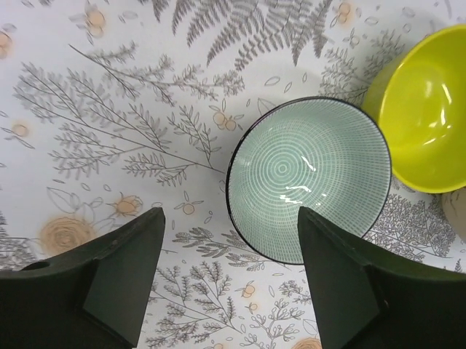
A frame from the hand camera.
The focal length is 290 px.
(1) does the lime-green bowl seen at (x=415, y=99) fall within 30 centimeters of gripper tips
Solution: yes
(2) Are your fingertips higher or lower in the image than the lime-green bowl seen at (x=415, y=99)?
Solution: lower
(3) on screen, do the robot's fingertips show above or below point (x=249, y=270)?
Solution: above
